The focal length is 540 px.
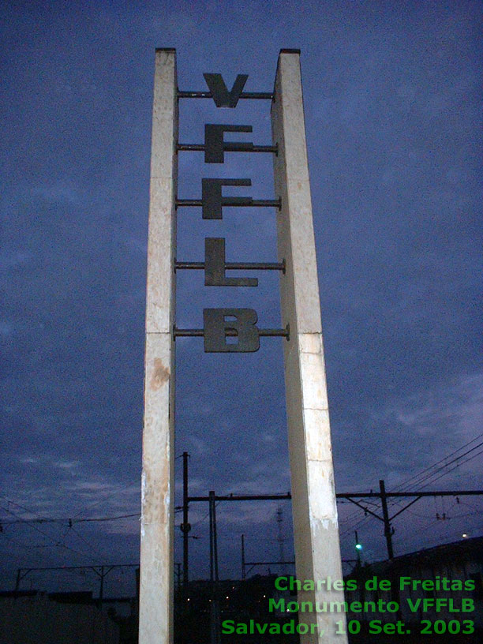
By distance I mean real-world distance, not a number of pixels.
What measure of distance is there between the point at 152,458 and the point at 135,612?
1165 inches

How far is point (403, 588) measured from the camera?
76.5 feet

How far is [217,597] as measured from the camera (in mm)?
14977

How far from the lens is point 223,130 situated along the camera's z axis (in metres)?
5.18

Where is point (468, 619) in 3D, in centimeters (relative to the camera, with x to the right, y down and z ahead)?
(752, 987, 1788)

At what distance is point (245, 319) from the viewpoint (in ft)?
14.2

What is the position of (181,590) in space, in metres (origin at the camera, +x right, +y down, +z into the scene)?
(-3.91, 17.41, 34.94)

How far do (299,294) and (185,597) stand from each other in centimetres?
2036

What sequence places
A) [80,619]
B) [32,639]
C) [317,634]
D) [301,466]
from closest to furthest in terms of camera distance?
[317,634] → [301,466] → [32,639] → [80,619]

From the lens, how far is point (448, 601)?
62.2ft

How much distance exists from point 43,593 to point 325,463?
942 inches

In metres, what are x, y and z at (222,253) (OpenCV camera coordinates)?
(-0.16, -0.59, 4.65)

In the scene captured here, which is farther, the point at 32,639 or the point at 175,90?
the point at 32,639

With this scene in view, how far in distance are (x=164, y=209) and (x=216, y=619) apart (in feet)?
44.4

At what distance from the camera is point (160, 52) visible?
5.25 m

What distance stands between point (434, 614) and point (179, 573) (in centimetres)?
1913

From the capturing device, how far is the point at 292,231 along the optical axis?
4.59m

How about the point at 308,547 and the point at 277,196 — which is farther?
the point at 277,196

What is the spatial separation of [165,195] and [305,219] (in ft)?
4.01

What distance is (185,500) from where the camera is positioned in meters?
19.1

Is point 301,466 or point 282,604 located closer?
point 301,466

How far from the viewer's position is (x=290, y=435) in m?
4.48

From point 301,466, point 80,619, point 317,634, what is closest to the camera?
point 317,634
